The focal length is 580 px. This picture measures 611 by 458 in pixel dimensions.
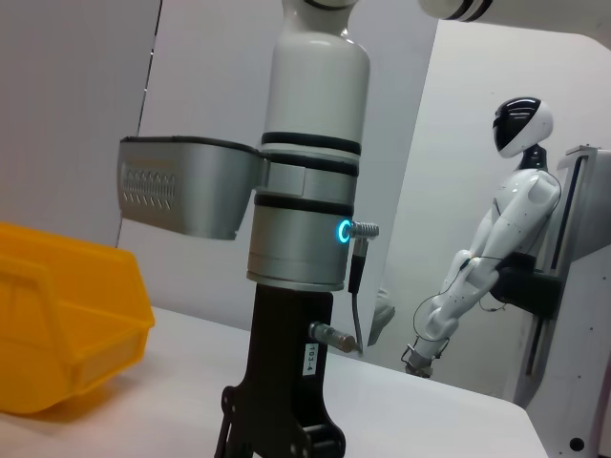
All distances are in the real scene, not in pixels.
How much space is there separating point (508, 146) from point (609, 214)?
0.38 metres

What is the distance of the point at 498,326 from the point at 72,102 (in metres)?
1.97

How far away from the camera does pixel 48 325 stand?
0.42 m

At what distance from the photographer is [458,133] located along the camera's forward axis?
7.507 feet

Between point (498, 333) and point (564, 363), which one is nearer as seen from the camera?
point (564, 363)

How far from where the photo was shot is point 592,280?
186.7 centimetres

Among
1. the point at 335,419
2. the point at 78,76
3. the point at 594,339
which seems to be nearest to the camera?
the point at 335,419

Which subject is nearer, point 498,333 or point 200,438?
point 200,438

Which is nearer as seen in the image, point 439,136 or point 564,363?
point 564,363

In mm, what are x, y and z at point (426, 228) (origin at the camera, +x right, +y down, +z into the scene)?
(509, -12, 2333)

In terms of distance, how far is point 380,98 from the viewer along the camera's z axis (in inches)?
31.97

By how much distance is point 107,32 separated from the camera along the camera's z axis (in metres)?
0.81

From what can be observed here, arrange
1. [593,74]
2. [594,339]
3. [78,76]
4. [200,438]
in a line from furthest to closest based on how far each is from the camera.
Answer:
[593,74] → [594,339] → [78,76] → [200,438]

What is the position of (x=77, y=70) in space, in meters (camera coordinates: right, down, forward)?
(-0.304, -0.222, 0.805)

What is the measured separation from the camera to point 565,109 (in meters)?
2.22

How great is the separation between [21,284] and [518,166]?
1.92 metres

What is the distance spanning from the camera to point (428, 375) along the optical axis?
201.2 centimetres

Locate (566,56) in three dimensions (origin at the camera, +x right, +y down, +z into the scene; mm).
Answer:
(1006, -660, 2211)

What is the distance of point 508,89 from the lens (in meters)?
2.25

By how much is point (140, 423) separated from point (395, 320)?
6.492 ft

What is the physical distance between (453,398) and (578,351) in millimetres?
1391

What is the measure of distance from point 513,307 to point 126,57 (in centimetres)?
194.1

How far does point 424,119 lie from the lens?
2308 mm
